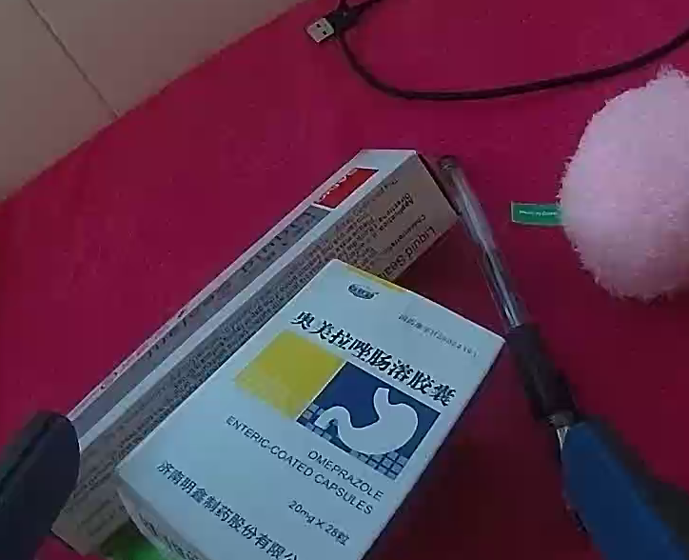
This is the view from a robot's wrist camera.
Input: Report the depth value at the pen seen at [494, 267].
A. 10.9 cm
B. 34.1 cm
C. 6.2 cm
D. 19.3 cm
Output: D. 19.3 cm
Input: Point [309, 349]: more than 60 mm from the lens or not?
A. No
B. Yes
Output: B. Yes
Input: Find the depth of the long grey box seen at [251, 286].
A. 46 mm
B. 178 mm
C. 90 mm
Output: B. 178 mm
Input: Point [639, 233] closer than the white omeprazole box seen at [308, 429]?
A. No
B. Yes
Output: A. No
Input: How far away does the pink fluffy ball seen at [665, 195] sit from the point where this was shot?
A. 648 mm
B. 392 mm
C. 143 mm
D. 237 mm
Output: C. 143 mm
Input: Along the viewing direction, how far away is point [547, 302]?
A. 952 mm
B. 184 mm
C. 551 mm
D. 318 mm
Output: B. 184 mm
